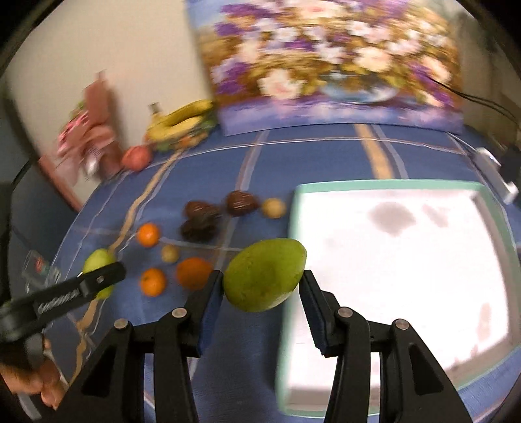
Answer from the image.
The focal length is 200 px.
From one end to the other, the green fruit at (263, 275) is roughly 5.2 cm.
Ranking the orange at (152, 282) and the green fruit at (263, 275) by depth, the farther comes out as the orange.
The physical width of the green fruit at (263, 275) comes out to 3.7 cm.
